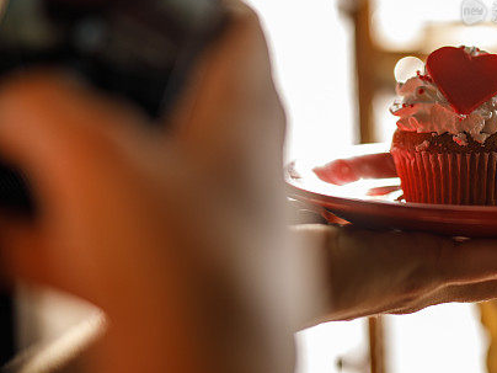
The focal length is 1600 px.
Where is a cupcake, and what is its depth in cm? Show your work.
Pixel: (466, 131)
Edge pixels: (443, 47), (489, 204)
Apparent span = sqrt((489 - 443)**2 + (204 - 47)**2) = 164 px
Actual span ~ 7.5 cm
Depth = focal length * actual span / apparent span = 1600 * 7.5 / 164 = 73.2 cm
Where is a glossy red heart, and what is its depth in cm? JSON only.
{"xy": [468, 75], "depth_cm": 68.9}
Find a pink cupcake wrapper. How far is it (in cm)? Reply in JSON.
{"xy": [469, 176], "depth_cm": 74.3}
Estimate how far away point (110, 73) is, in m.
0.52
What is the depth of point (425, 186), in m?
0.71
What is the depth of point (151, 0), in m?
0.52
